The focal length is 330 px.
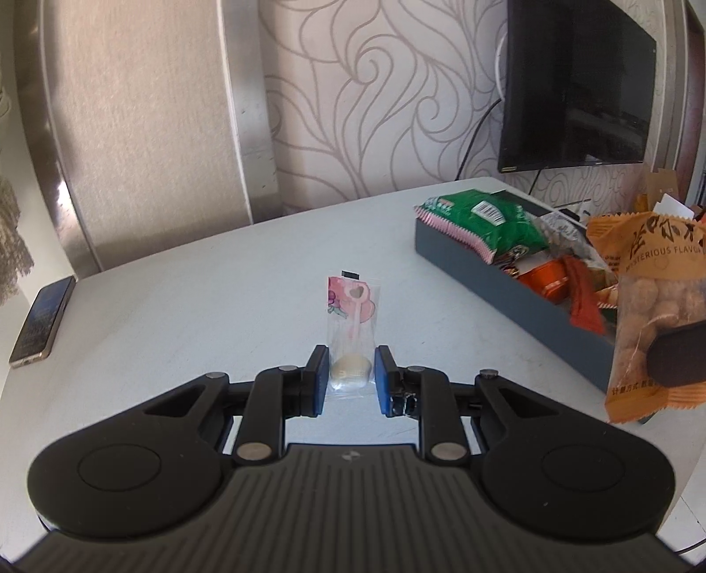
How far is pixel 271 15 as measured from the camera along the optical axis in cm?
38.4

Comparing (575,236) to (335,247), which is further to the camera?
(335,247)

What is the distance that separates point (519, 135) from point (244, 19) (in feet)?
1.843

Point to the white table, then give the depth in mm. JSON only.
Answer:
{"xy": [176, 318], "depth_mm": 298}

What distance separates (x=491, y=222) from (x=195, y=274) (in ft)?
1.056

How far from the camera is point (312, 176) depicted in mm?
572

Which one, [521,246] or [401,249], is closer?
[521,246]

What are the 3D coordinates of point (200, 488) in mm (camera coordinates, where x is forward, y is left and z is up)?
(46, 27, -38)

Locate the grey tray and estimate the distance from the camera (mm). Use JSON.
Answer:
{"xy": [507, 290], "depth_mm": 264}

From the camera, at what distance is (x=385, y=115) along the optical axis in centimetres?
55.4

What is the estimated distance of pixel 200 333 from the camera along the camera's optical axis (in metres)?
0.280

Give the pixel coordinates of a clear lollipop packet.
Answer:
[350,326]

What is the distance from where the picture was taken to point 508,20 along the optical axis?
433mm

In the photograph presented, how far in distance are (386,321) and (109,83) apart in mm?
485

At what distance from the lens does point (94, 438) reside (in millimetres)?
51

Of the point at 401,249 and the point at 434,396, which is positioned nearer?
the point at 434,396

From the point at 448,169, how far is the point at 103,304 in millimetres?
678

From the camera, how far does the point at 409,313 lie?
11.40 inches

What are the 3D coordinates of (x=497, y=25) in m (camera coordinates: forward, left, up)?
(0.507, -0.313, 0.548)

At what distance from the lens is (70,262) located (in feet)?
1.317

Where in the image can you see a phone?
(42, 321)

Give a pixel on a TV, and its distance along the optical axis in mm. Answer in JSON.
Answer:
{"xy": [578, 83], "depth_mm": 561}
